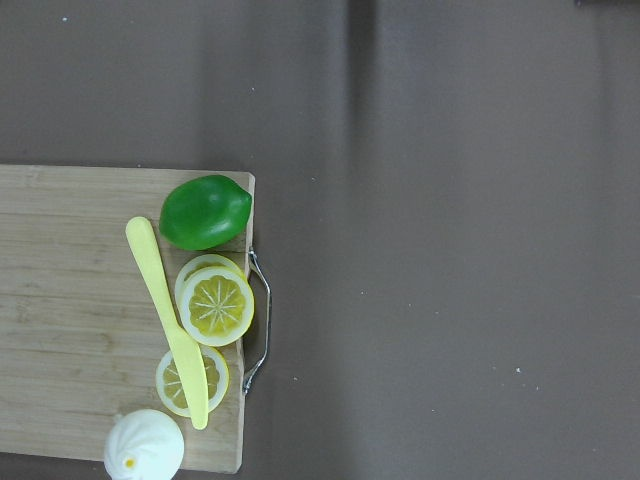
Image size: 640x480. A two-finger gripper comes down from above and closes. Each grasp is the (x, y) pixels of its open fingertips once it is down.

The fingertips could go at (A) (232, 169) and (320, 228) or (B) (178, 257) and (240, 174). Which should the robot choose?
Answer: B

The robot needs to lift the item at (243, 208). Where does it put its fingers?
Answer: [[191, 174], [230, 257]]

